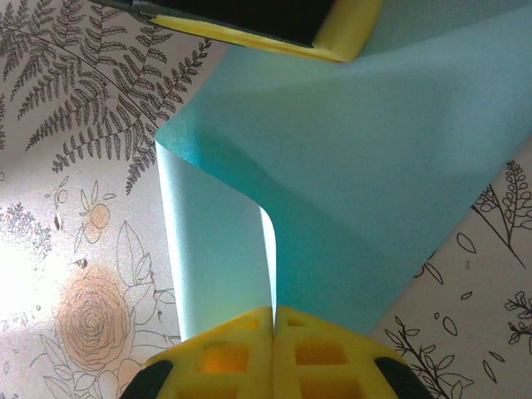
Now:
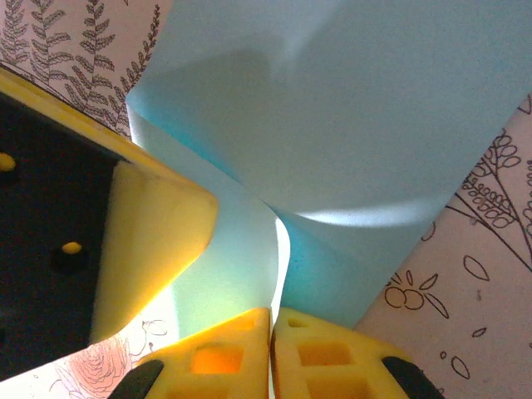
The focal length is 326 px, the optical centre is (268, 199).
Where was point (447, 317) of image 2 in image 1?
[442, 283]
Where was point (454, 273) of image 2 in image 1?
[449, 246]
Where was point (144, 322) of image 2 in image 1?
[156, 291]
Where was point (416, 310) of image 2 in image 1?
[417, 277]
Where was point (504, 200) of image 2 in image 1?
[489, 191]
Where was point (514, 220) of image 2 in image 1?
[496, 206]
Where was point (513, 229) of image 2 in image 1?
[495, 213]
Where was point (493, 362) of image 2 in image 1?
[476, 320]
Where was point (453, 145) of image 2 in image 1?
[453, 147]
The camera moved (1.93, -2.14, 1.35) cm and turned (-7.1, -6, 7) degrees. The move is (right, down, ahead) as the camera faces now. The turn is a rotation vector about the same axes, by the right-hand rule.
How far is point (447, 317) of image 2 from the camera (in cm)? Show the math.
Match in image 1: (442, 283)
Lens distortion: small
With the camera's turn undone = (442, 283) rotated by (7.1, 6, -7) degrees = (491, 220)
Shift in y = 220 - 317 = -97 px
Pixels from centre = 220 - 199 = 21 px
Depth = (focal length × move down - pixels from centre × move ahead) / shift = (326 × (-2.14) - 21 × 1.35) / (-97) = (-697.64 - 28.35) / (-97) = -725.99 / (-97) = 7.5 cm
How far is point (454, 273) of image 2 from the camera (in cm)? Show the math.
Match in image 1: (449, 246)
Lens distortion: small
With the camera's turn undone = (449, 246) rotated by (7.1, 6, -7) degrees = (497, 181)
Shift in y = 181 - 273 = -92 px
Pixels from centre = 181 - 199 = -18 px
Depth = (focal length × move down - pixels from centre × move ahead) / shift = (326 × (-2.14) - (-18) × 1.35) / (-92) = (-697.64 - (-24.3)) / (-92) = -673.34 / (-92) = 7.3 cm
